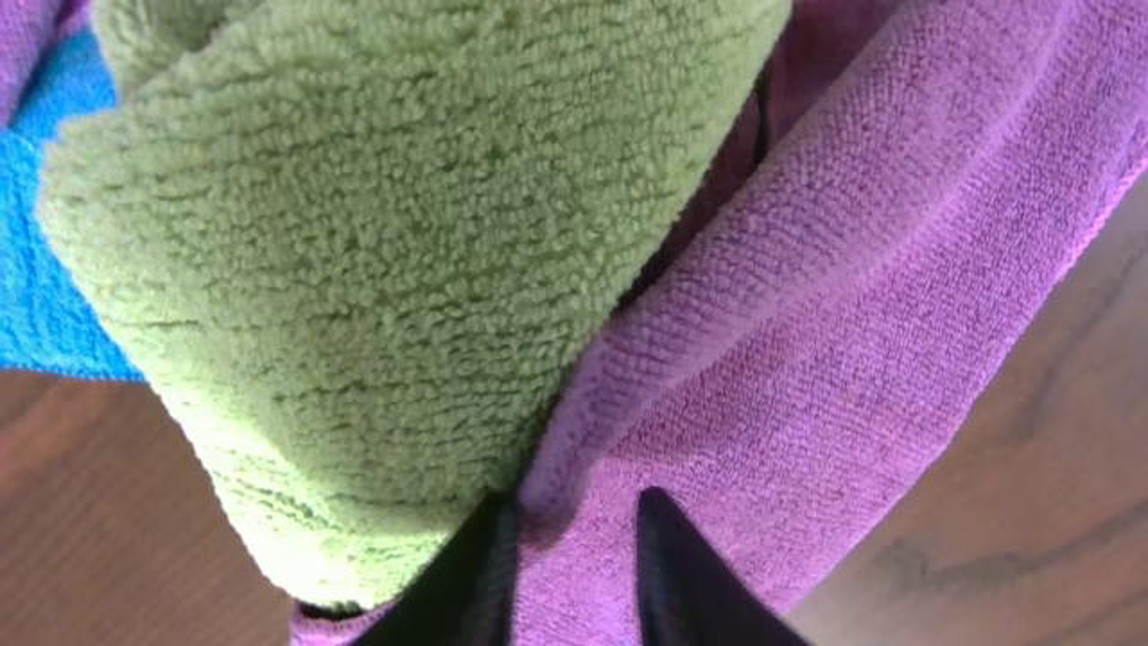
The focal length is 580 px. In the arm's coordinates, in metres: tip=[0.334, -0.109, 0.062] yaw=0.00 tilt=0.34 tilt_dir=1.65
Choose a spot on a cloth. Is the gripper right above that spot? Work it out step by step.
Cloth: pixel (368, 198)
Where the gripper would land: (576, 418)
Gap right in the image ~ -0.027 m
Gap up in the image ~ 0.053 m
Image right, in the arm's axes = (cos(yaw), sin(yaw)) = (cos(0.00), sin(0.00)) = (1.000, 0.000)
Image up, in the arm's axes = (-sin(yaw), cos(yaw)) = (0.000, 1.000)
Move = gap right * image right + gap up * image up = -0.027 * (1.000, 0.000) + 0.053 * (0.000, 1.000) = (-0.027, 0.053) m
Goal = tip + move = (0.334, -0.109) + (-0.027, 0.053) = (0.307, -0.056) m
Distance to move = sqrt((-0.027)**2 + 0.053**2) = 0.059 m
Lined up (within 0.02 m)? 0.059 >= 0.02, so no
